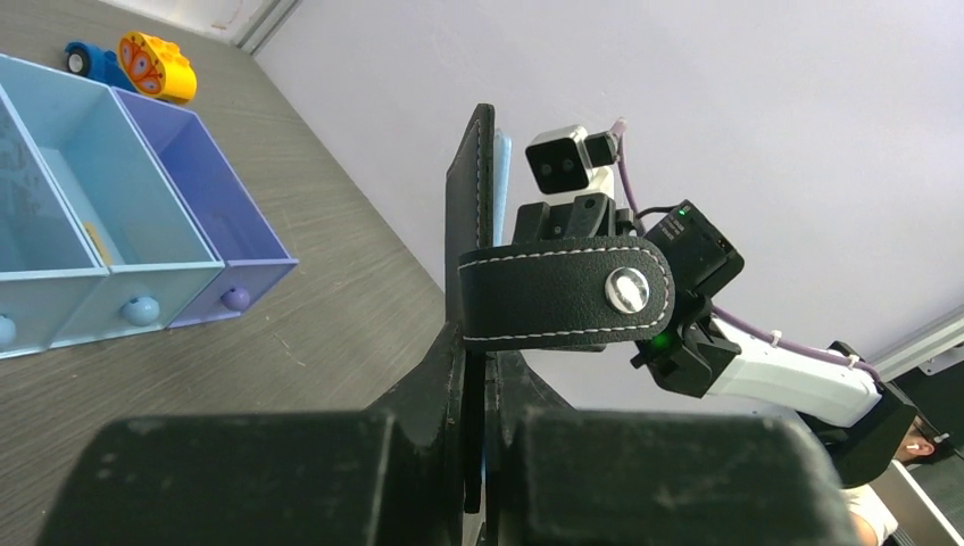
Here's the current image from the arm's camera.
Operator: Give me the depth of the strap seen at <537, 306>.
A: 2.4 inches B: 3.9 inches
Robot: B
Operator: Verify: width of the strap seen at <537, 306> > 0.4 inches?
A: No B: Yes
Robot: B
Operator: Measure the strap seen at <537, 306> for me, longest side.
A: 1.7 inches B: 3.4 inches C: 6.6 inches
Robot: A
